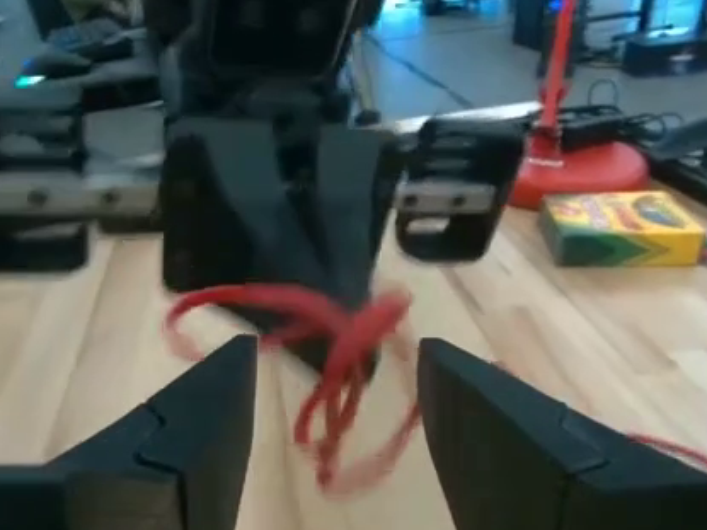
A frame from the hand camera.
Q1. I need to center on the yellow-green crayon box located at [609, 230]. Shift left or right? Reply in plain English.
A1. Easy: right.

Q2. What is the depth gap between the gripper fingertips and the yellow-green crayon box, along the approach direction only? Reply in plain English.
A2. Around 29.1 cm forward.

